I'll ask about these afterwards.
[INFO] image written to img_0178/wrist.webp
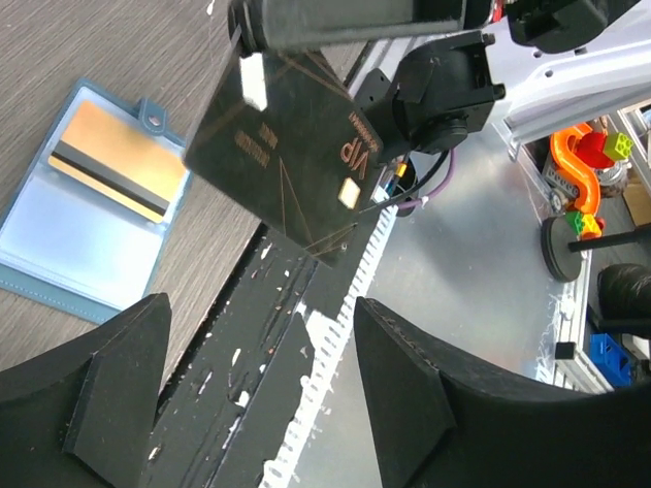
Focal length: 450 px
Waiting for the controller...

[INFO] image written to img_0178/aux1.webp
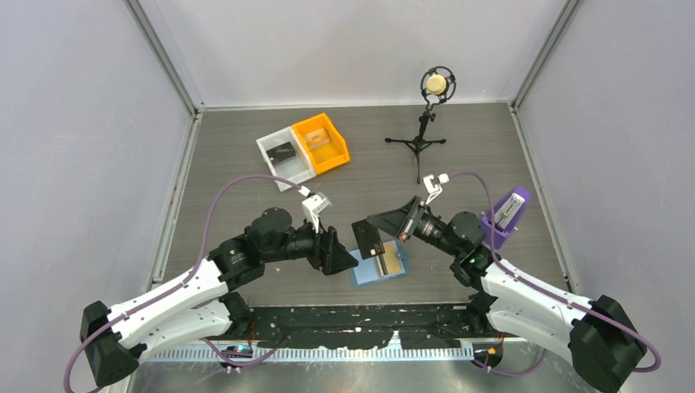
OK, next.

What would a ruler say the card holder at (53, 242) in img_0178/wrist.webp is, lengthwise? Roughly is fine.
Best guess, 16 cm.

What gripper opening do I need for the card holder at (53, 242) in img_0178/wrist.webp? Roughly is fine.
10 cm, roughly.

